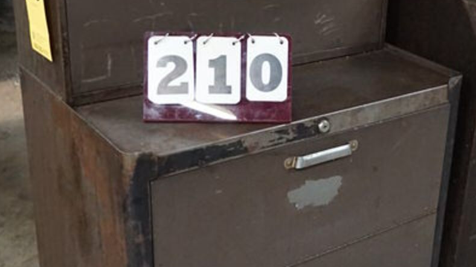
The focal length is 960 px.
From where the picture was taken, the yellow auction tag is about 5 ft away.
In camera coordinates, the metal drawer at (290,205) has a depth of 6 ft.
